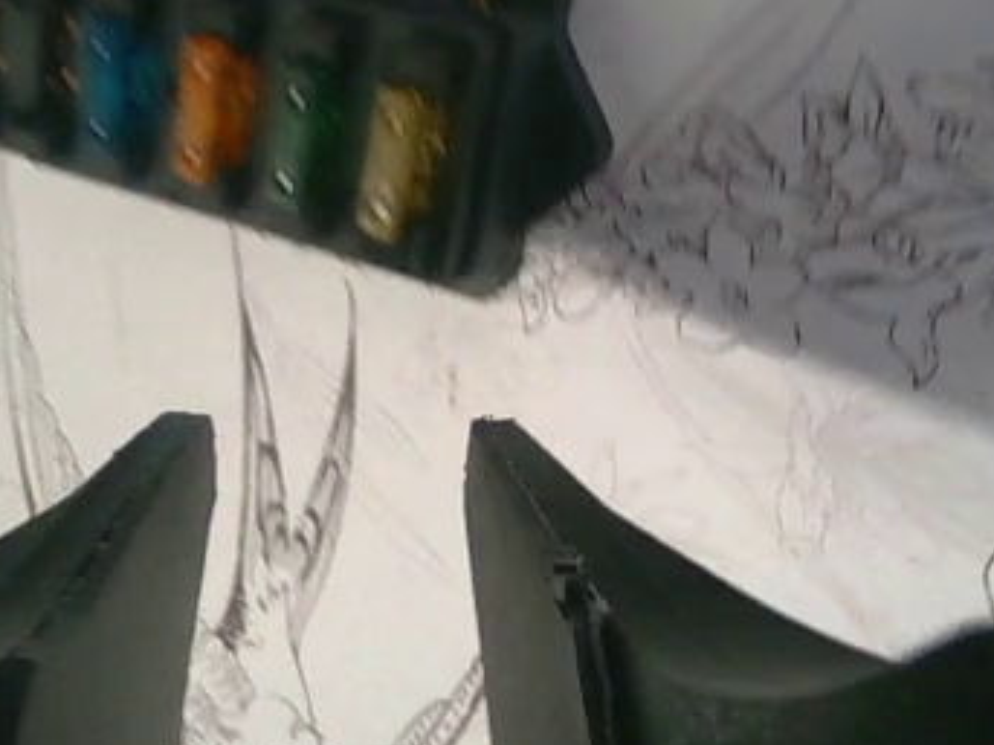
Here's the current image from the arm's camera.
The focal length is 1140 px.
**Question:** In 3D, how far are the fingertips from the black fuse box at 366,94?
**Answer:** It's 47 millimeters.

